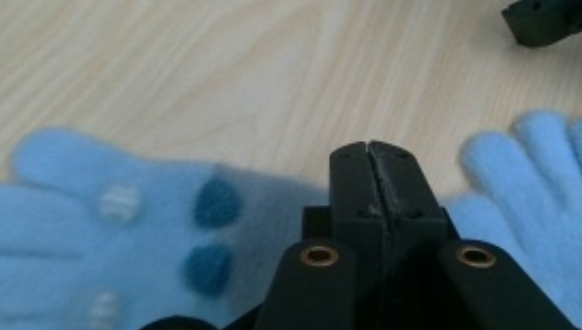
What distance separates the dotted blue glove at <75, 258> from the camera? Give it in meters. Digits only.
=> 0.129
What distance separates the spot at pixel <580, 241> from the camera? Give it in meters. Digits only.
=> 0.130
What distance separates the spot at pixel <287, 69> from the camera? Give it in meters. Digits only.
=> 0.164
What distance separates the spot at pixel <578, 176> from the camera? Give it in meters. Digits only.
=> 0.141
